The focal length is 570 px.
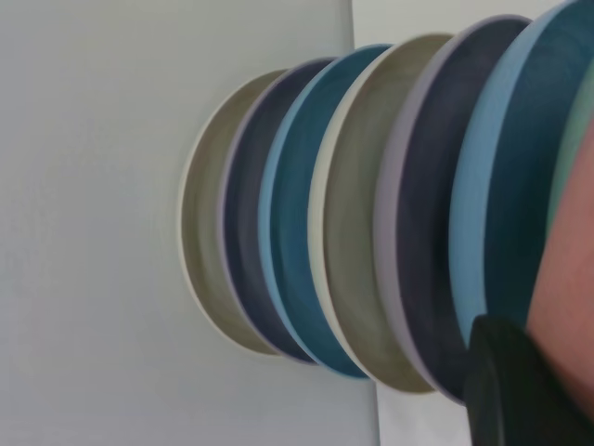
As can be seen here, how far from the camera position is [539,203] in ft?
0.70

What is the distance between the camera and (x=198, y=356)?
35.3 cm

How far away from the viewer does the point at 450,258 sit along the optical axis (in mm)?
218

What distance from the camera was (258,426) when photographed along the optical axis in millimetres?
398

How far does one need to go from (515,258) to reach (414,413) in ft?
0.99

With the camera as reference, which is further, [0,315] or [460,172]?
[0,315]

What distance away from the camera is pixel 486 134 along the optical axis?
210 millimetres

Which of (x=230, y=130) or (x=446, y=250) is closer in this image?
(x=446, y=250)

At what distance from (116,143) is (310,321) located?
13.9cm

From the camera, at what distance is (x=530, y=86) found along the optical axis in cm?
21.7

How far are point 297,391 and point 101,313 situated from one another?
176mm

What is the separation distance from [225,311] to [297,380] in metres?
0.11

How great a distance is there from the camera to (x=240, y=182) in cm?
29.4

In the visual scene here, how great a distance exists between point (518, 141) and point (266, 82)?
179 mm

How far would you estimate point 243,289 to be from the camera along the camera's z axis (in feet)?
0.99

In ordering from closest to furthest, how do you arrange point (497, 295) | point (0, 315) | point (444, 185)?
point (497, 295)
point (444, 185)
point (0, 315)

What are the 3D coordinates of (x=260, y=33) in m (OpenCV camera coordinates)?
(-0.028, -0.127, 0.370)

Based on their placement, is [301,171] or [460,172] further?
[301,171]

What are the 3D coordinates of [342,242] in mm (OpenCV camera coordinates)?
(18, 6, 256)

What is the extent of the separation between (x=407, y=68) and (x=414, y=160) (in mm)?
77

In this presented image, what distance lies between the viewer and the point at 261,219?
27.5cm

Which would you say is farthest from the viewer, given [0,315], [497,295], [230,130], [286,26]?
[286,26]

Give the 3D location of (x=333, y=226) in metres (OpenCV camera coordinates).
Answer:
(0.014, -0.002, 0.253)
